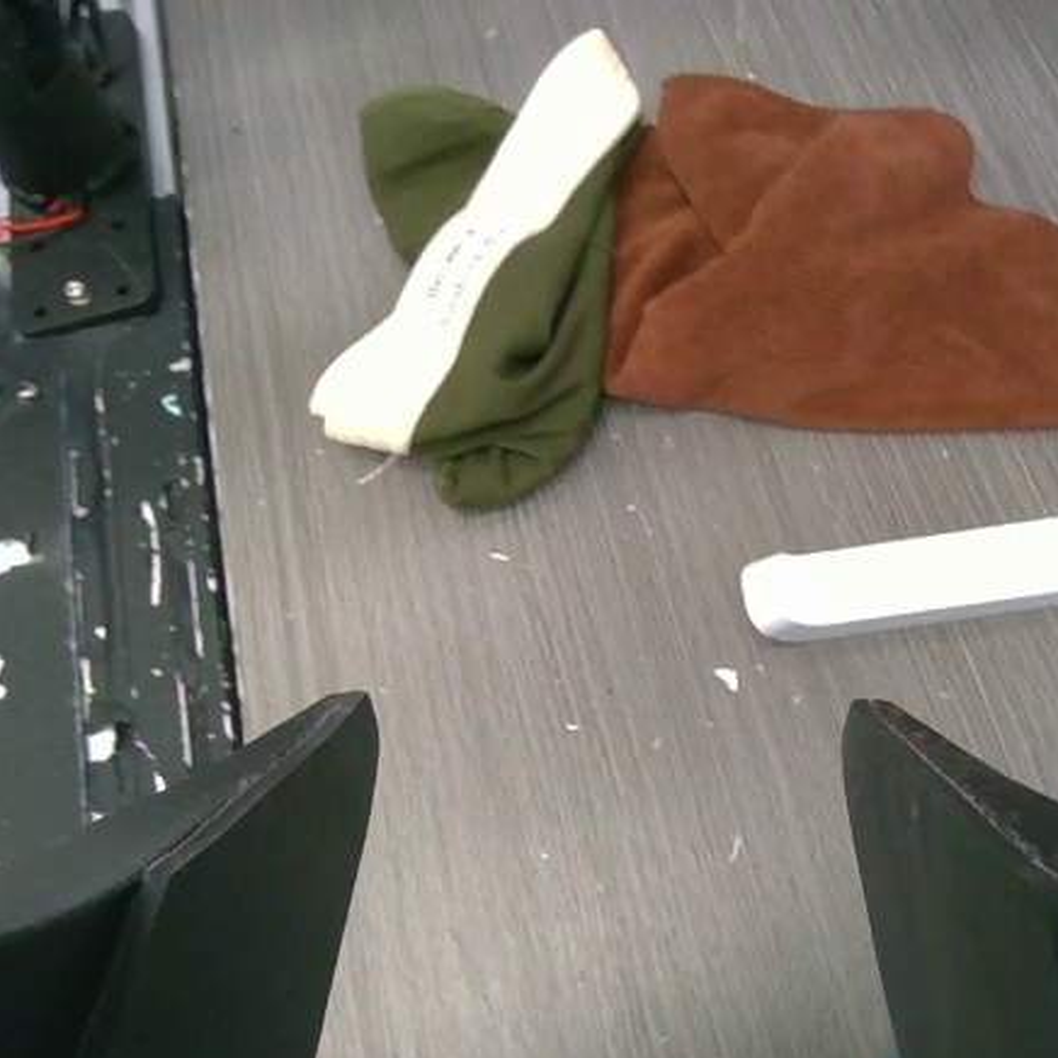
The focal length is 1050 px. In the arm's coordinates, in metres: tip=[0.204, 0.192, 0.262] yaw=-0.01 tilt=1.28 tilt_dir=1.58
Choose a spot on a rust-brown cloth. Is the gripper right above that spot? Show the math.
Rust-brown cloth: at (894, 256)
Spot straight below the gripper: (649, 917)
Gap right in the image: about 0.104 m
Gap up in the image: about 0.248 m
Image right, in the arm's axes = (cos(yaw), sin(yaw)) = (cos(-0.01), sin(-0.01)) = (1.000, -0.010)
Image up, in the arm's axes = (-sin(yaw), cos(yaw)) = (0.010, 1.000)
Move = gap right * image right + gap up * image up = 0.104 * (1.000, -0.010) + 0.248 * (0.010, 1.000) = (0.106, 0.247) m
New position = tip + move = (0.204, 0.192) + (0.106, 0.247) = (0.310, 0.439) m
Distance to move = sqrt(0.106^2 + 0.247^2) = 0.269 m
Lined up (within 0.02 m)? 0.269 >= 0.02, so no
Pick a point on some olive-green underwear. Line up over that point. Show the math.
Olive-green underwear: at (525, 340)
Spot straight below the gripper: (649, 917)
Gap right in the image: about -0.043 m
Gap up in the image: about 0.211 m
Image right, in the arm's axes = (cos(yaw), sin(yaw)) = (cos(-0.01), sin(-0.01)) = (1.000, -0.010)
Image up, in the arm's axes = (-sin(yaw), cos(yaw)) = (0.010, 1.000)
Move = gap right * image right + gap up * image up = -0.043 * (1.000, -0.010) + 0.211 * (0.010, 1.000) = (-0.041, 0.211) m
New position = tip + move = (0.204, 0.192) + (-0.041, 0.211) = (0.163, 0.403) m
Distance to move = sqrt((-0.041)^2 + 0.211^2) = 0.215 m
Lined up before moving (within 0.02 m)? 0.215 >= 0.02, so no
